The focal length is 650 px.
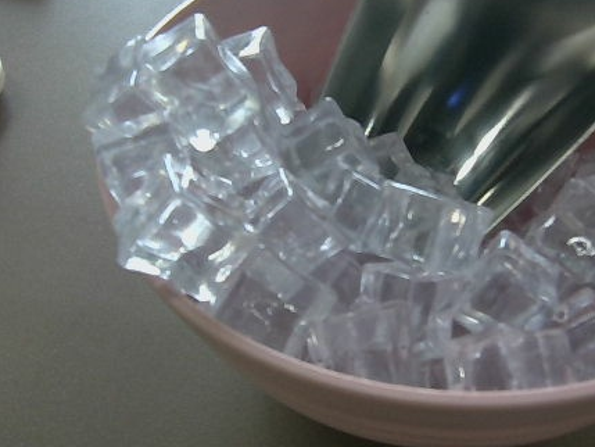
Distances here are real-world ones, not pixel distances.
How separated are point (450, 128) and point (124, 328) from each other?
0.479 ft

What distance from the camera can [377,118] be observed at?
228 mm

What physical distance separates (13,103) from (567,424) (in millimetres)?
320

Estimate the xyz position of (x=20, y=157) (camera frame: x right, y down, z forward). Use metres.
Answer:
(-0.134, -0.032, 0.328)

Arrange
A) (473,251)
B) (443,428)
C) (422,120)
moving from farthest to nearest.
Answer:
(422,120) → (473,251) → (443,428)

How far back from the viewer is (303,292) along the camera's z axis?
154 mm

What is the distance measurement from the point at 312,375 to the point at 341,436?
102 mm

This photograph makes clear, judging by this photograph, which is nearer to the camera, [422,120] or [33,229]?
[422,120]

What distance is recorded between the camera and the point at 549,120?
0.671 feet

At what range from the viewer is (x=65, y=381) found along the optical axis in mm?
245

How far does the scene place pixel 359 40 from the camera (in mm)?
236

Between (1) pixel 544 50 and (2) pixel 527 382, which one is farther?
(1) pixel 544 50

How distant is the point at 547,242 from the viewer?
181 mm

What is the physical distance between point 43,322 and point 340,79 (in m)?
0.15

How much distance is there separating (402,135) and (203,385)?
0.380 feet

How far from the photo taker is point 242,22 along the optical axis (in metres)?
0.23

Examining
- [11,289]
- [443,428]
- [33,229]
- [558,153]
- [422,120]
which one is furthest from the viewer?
[33,229]

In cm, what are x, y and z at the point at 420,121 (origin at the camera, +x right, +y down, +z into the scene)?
(4.3, -3.5, 22.2)

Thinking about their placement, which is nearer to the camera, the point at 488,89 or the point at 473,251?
the point at 473,251

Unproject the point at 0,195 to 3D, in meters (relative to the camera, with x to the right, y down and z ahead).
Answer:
(-0.137, -0.013, 0.312)

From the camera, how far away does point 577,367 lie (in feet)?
0.47

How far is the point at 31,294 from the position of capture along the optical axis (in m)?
0.27
